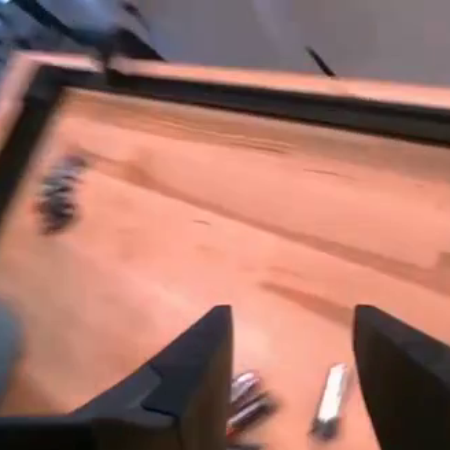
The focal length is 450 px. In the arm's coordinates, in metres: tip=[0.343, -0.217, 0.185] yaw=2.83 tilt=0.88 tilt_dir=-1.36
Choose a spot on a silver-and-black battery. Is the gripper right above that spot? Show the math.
Silver-and-black battery: pixel (325, 420)
Spot straight below the gripper: (444, 378)
Error right in the picture ≈ -0.077 m
Error up in the picture ≈ -0.023 m
Picture right, in the arm's axes = (cos(yaw), sin(yaw)) = (cos(2.83), sin(2.83)) = (-0.952, 0.307)
Picture up, in the arm's axes = (-sin(yaw), cos(yaw)) = (-0.307, -0.952)
Move = error right × picture right + error up × picture up = -0.077 × (-0.952, 0.307) + (-0.023) × (-0.307, -0.952) = (0.080, -0.002) m
New position = tip + move = (0.343, -0.217) + (0.080, -0.002) = (0.423, -0.219) m
Length of the move = √(0.080² + (-0.002)²) = 0.080 m
Lined up (within 0.02 m)? 0.080 ≥ 0.02, so no
